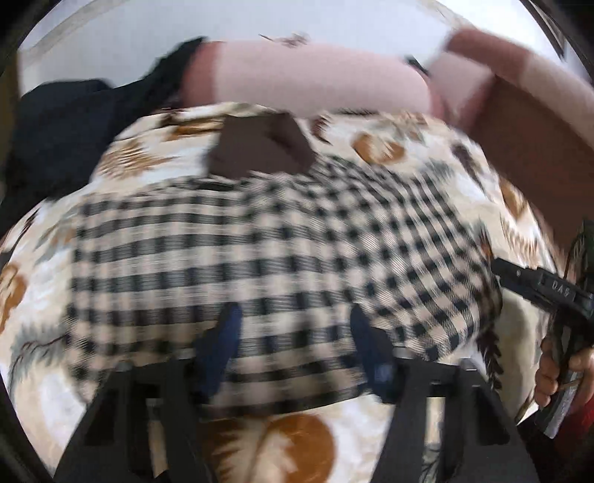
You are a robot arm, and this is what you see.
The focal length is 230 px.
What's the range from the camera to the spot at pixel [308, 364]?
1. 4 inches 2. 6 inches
2. 6 inches

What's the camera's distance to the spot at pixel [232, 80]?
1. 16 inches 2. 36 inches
1. 16 inches

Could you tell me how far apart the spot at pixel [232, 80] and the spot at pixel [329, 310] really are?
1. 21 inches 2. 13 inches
1. 21 inches

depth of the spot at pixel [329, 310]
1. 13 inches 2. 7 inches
2. 7 inches

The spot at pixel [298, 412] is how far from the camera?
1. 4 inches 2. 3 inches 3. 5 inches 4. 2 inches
3. 5 inches

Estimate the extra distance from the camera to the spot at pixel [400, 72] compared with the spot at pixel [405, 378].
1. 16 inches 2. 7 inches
1. 16 inches

